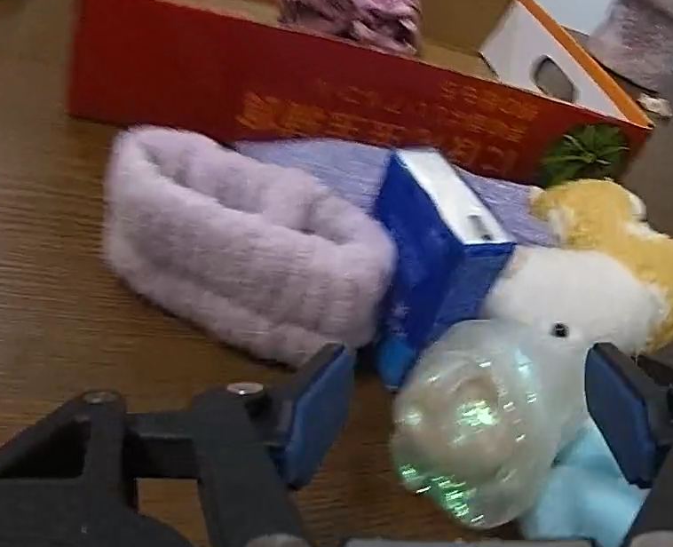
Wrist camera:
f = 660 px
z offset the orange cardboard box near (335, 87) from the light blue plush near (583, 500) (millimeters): 118
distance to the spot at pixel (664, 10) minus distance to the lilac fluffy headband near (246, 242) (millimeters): 414
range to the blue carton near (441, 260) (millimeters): 207
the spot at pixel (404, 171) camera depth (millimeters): 219
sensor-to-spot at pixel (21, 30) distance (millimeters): 341
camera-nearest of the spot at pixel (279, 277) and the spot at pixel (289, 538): spot at pixel (289, 538)
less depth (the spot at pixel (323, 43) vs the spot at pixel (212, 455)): spot at pixel (212, 455)
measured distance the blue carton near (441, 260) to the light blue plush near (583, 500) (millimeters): 89
